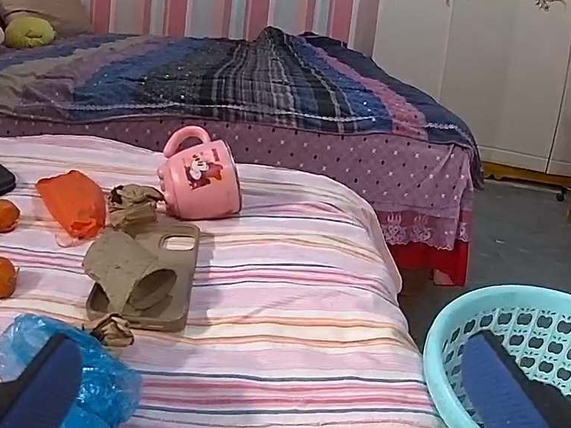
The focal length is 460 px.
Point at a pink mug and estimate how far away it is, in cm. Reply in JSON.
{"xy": [199, 178], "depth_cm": 44.6}
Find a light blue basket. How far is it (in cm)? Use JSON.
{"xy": [566, 341], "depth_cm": 37.2}
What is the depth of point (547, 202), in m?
2.214
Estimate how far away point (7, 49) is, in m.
1.727
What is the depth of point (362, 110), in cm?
106.3
